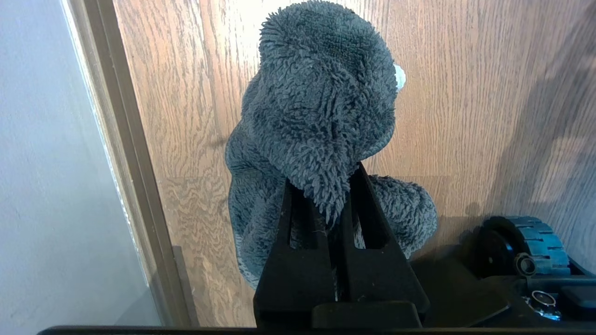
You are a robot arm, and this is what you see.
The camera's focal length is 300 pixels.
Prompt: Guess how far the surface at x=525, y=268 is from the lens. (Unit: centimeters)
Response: 38 centimeters

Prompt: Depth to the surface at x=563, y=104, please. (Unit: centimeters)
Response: 47 centimeters

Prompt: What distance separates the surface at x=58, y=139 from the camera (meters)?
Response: 0.36 meters

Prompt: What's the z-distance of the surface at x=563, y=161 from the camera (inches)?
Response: 20 inches

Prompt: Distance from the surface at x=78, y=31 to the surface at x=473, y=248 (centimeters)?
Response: 72 centimeters

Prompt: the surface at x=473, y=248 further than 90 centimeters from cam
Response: nope

